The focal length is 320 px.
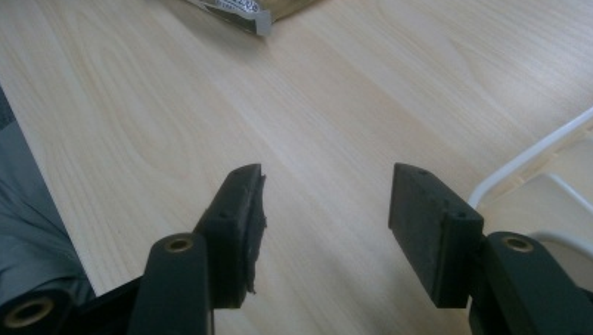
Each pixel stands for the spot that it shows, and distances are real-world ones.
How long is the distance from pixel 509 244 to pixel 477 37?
0.664 feet

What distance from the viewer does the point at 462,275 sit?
7.4cm

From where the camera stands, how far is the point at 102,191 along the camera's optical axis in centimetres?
17.3

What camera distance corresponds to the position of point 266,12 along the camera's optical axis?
0.21 m

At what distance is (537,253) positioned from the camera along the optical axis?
6.5 cm

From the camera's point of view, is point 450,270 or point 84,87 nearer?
point 450,270

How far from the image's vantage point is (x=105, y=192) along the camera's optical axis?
17.3 centimetres

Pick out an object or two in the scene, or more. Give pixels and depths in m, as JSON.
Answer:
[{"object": "packet", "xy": [239, 9], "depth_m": 0.207}]

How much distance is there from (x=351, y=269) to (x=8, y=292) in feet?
0.64

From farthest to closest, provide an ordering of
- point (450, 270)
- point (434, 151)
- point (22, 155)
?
point (22, 155) → point (434, 151) → point (450, 270)

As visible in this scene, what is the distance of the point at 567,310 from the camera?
51 mm

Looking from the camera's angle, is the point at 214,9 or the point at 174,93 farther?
the point at 214,9

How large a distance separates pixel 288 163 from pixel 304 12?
0.13 metres

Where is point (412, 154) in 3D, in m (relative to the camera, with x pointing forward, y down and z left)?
(0.179, -0.007, -0.065)

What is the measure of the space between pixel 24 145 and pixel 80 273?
0.420 feet

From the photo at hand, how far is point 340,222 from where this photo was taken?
0.16m

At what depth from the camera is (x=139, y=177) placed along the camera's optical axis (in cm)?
17.7

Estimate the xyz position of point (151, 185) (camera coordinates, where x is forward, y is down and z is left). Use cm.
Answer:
(17.5, 1.0, 7.9)
